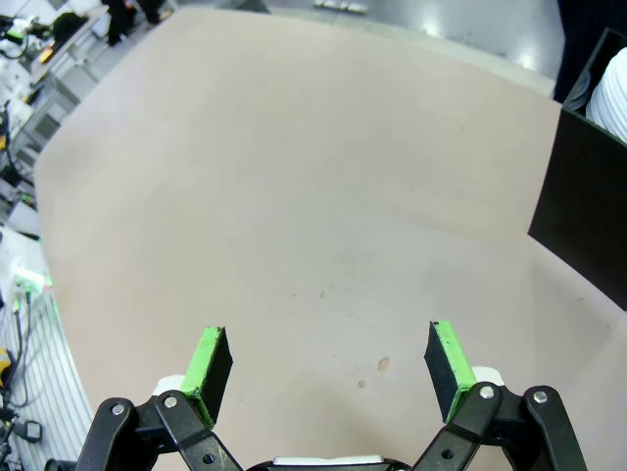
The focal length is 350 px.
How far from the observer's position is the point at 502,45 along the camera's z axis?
59.86 inches

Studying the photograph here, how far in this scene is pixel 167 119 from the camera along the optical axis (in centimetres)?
52.7

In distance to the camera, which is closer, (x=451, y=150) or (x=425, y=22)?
(x=451, y=150)

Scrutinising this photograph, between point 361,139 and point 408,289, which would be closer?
point 408,289

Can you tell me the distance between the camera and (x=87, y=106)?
736mm

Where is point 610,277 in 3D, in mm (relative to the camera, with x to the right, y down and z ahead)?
(216, 24, 194)

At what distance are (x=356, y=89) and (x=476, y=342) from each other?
310mm

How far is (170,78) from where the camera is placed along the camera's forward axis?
59.5 centimetres

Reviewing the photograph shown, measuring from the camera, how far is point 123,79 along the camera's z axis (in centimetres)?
70.5

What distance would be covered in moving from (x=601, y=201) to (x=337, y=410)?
235 mm

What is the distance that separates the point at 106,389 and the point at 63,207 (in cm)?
38.9

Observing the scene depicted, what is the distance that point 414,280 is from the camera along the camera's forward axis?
27.9cm

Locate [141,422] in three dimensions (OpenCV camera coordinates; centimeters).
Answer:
(-5.1, 5.3, 8.8)

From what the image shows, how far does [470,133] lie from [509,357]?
213 mm

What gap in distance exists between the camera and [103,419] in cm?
8.0

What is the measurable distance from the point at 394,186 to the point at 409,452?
228mm

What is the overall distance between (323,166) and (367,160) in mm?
46

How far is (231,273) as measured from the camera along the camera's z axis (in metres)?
0.347

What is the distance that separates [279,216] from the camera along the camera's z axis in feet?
1.166

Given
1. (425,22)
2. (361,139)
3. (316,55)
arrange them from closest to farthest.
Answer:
(361,139), (316,55), (425,22)

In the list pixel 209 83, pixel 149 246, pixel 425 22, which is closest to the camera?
pixel 149 246

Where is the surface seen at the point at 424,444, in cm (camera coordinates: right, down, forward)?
(8.1, 14.5, 22.2)

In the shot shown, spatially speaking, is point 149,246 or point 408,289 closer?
point 408,289
